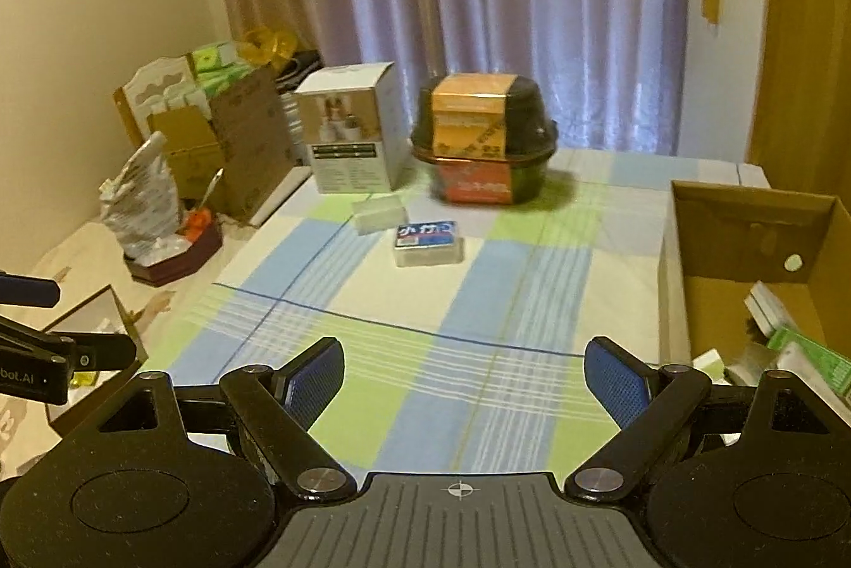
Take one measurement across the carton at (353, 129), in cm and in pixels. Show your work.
Real size: about 16.3 cm
Edge pixels: (303, 136), (403, 123)
Size in the image = sqrt((403 - 303)^2 + (136 - 123)^2) = 101 px
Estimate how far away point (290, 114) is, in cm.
159.1
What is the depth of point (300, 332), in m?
0.520
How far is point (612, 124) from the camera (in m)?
1.619
